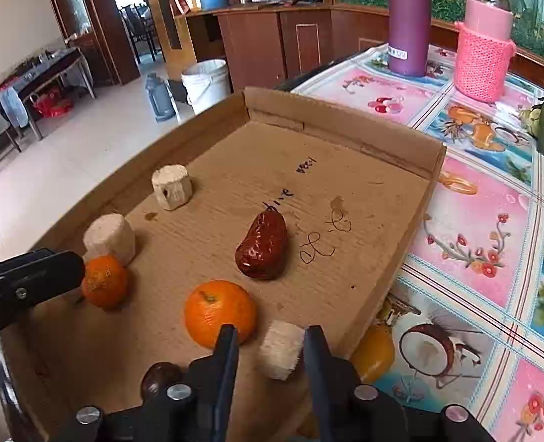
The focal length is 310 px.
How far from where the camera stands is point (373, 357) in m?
0.14

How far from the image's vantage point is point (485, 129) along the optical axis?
280mm

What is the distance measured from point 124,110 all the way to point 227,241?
278.0 centimetres

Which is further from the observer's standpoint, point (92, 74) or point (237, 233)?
point (92, 74)

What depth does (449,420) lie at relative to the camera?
57mm

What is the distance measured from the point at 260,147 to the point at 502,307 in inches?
9.17

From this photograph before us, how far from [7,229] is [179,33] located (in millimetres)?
1824

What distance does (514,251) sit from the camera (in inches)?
6.73

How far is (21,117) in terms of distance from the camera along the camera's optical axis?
91.28 inches

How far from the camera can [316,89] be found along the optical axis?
35.8 centimetres

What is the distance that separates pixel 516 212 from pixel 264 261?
8.37 inches

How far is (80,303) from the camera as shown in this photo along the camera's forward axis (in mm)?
177

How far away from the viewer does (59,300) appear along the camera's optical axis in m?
0.18

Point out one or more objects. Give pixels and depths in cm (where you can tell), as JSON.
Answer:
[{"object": "shallow cardboard tray", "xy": [372, 150], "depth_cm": 24.6}, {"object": "pale chunk", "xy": [281, 351], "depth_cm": 12.5}, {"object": "flowered tablecloth", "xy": [472, 230], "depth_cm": 18.9}, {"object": "dark round fruit", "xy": [161, 379]}, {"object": "pink-sleeved bottle", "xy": [484, 56], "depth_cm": 28.2}, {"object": "purple bottle", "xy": [410, 6]}]

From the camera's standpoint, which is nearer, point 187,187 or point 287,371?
point 287,371

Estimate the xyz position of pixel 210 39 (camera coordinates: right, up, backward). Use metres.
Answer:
(-0.414, 1.267, -1.819)

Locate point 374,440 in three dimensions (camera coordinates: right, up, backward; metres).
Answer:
(0.024, -0.049, -0.054)
